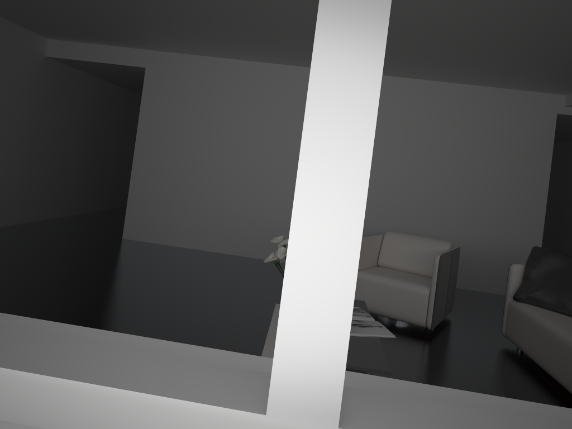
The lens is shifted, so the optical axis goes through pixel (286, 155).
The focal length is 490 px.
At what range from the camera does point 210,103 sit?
20.9 ft

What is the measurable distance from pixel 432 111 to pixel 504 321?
9.28 ft

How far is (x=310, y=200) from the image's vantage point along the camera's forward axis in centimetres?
55

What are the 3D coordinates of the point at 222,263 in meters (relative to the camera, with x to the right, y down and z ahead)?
(-0.73, 1.25, 5.70)

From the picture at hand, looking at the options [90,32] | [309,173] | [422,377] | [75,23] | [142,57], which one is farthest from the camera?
[142,57]

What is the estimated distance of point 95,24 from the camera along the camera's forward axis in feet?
17.9

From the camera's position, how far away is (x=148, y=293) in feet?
13.6

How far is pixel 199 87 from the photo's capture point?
6403mm

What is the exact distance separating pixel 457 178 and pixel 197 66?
3.58m

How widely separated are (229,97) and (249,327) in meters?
3.44

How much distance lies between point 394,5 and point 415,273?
2.43 m

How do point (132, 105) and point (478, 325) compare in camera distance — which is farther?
point (132, 105)

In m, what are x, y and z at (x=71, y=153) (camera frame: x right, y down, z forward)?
(-3.30, -0.03, 7.58)

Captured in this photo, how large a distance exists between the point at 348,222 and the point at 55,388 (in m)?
0.39

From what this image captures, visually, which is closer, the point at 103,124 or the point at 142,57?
the point at 142,57

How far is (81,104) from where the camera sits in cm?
768

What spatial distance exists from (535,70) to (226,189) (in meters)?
3.79

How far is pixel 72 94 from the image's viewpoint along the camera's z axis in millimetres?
7400

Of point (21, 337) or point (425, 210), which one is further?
point (425, 210)

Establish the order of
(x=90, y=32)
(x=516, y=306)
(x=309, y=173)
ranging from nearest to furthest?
(x=309, y=173) < (x=516, y=306) < (x=90, y=32)

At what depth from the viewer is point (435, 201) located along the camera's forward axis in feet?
19.9

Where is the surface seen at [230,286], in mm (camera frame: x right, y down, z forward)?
(-533, 1254, 4717)

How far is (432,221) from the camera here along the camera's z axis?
6065 mm
